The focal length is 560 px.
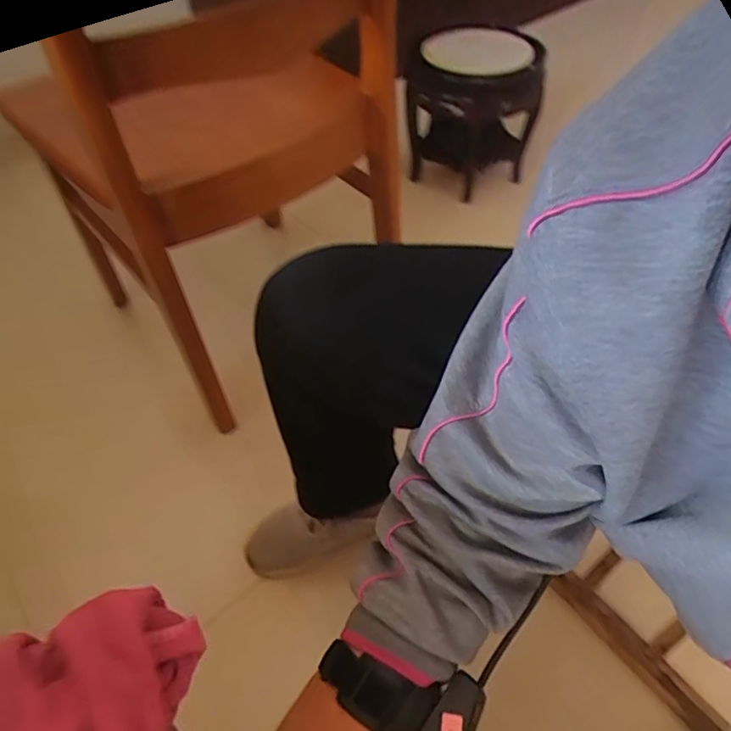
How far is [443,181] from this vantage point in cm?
142.9

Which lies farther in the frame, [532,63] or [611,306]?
[532,63]

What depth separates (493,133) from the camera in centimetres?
138.5

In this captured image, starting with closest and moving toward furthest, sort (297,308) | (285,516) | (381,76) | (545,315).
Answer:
(545,315) → (297,308) → (285,516) → (381,76)

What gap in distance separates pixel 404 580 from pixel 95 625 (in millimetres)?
172

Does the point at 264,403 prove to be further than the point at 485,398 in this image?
Yes

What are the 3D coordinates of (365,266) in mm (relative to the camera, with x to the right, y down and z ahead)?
(0, -90, 511)

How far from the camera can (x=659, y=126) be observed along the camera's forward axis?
0.20 meters

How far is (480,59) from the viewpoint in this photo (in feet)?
4.31

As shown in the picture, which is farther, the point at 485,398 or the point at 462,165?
the point at 462,165

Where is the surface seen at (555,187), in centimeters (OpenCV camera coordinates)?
(7.2, -6.7, 21.2)

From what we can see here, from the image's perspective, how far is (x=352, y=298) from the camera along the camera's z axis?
1.743 feet

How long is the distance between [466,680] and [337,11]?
0.77m

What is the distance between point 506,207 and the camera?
1.49m

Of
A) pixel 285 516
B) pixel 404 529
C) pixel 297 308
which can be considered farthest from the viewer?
pixel 285 516

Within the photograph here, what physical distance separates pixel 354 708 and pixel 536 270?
0.929 ft

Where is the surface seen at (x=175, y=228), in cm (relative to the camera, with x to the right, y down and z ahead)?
(-23.6, -17.1, 70.2)

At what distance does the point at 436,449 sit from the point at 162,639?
175mm

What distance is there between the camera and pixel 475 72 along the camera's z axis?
1.30 m

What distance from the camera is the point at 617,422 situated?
0.699 feet

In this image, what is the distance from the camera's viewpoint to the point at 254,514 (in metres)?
1.56

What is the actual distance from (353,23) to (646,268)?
0.74 m

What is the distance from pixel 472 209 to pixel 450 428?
1220 millimetres
